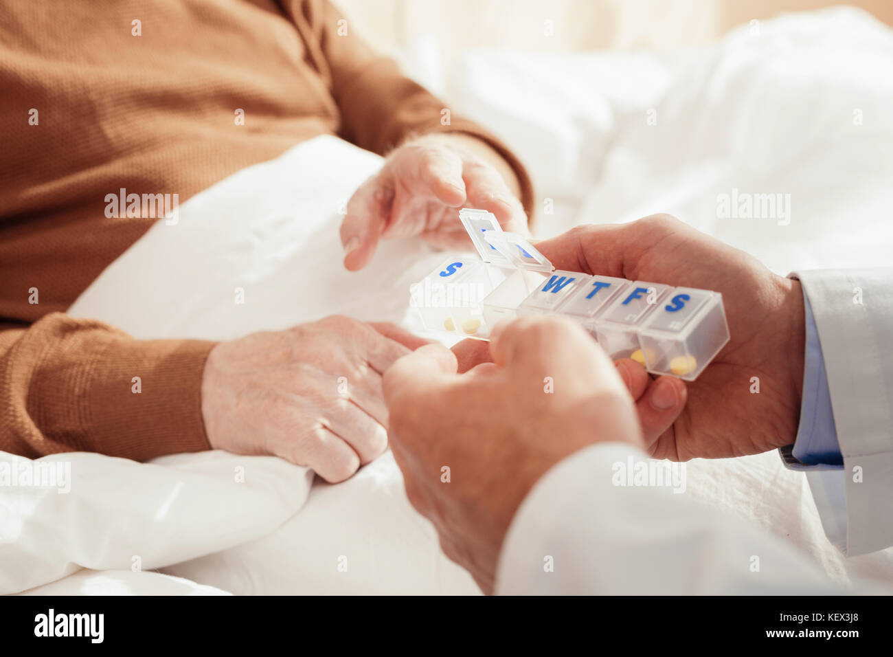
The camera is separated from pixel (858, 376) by 17.5 inches.
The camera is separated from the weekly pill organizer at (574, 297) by 17.6 inches.
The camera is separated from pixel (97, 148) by 24.5 inches.
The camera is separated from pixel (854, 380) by 17.5 inches.
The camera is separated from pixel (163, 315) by 23.2 inches.
